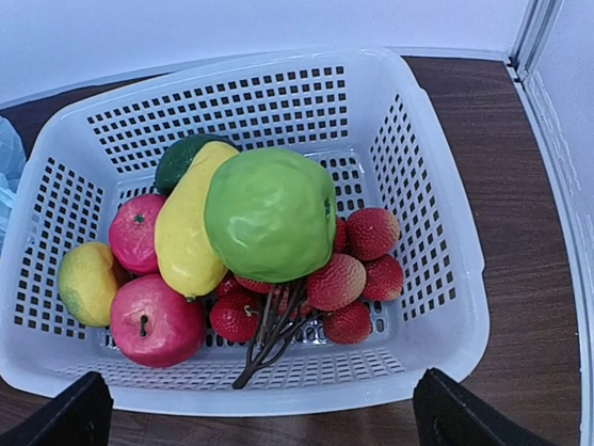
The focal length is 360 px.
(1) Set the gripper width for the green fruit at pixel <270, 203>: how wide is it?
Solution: 7.1cm
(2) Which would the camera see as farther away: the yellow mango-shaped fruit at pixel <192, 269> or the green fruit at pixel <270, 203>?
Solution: the yellow mango-shaped fruit
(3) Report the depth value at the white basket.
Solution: 31.6cm
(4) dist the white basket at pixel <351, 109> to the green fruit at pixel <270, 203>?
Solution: 18.3cm
